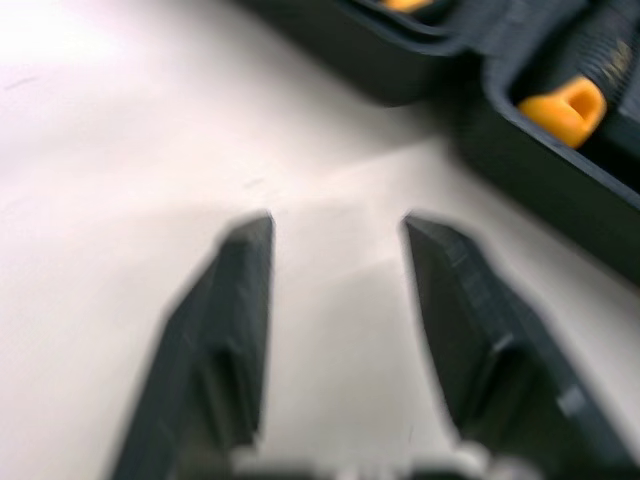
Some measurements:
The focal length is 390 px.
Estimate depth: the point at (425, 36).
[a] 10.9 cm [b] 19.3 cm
a
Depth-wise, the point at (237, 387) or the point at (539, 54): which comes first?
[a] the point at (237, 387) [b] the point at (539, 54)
a
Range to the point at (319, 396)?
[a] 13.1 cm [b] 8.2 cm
b
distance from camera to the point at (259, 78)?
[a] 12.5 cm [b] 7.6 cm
a
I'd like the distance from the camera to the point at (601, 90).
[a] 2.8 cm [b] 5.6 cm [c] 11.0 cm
c
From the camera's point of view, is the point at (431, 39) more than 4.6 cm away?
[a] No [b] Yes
b
